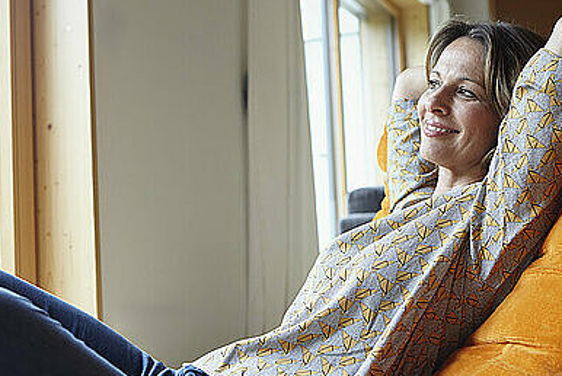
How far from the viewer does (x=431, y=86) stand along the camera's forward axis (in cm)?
164

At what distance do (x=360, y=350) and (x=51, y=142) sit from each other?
133 cm

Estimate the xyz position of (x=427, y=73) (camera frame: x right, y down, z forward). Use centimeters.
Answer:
(29, -22, 170)

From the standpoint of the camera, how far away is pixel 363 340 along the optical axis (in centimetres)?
131

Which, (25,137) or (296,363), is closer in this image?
(296,363)

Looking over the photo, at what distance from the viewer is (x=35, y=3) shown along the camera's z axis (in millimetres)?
2372

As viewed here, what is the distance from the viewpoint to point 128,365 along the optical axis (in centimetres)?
141

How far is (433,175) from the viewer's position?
173 centimetres

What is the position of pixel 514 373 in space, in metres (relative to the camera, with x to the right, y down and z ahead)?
(0.32, 0.26, 1.21)

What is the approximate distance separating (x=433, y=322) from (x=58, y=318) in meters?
0.59

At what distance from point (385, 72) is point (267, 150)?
3342 millimetres

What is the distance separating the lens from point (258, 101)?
10.6 feet

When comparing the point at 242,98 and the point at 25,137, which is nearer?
the point at 25,137

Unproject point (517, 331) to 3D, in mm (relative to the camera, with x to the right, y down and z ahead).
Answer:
(340, 206, 1257)

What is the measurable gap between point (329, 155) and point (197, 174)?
93.0 inches

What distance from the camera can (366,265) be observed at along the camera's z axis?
1.36 meters

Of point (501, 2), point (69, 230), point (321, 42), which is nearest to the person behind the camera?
point (69, 230)

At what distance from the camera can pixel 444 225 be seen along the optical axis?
1398 millimetres

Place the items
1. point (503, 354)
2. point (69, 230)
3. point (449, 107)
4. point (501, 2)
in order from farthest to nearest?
point (501, 2)
point (69, 230)
point (449, 107)
point (503, 354)

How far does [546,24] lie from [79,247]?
5.05 m

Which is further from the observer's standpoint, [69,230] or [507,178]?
[69,230]

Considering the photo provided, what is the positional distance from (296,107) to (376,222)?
6.60 ft

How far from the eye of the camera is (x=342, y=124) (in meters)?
5.16
